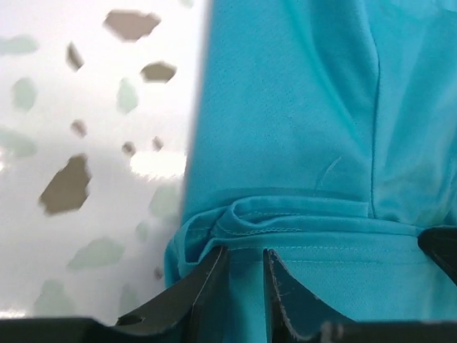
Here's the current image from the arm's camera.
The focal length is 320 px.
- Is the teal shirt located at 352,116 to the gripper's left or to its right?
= right
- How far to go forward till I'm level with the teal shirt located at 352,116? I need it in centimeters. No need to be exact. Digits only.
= 7
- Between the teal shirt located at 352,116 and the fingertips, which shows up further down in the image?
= the fingertips
